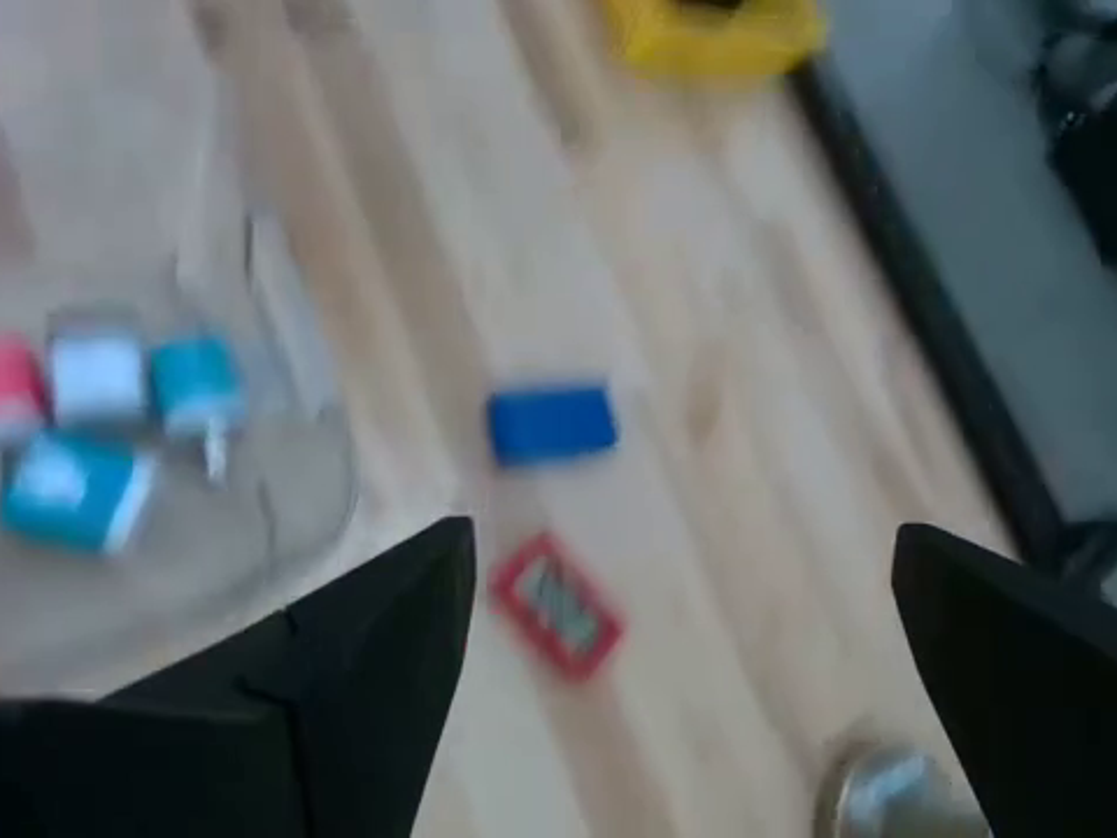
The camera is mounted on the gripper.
After a quarter turn clockwise of the image, which of the blue block @ (x=552, y=422) or the small red clock @ (x=548, y=594) lies closer to the left edge?
The small red clock
When handing tools across in bottom-to-top image order, which of the blue block @ (x=552, y=422) or the small red clock @ (x=548, y=594) passes over last?
The blue block
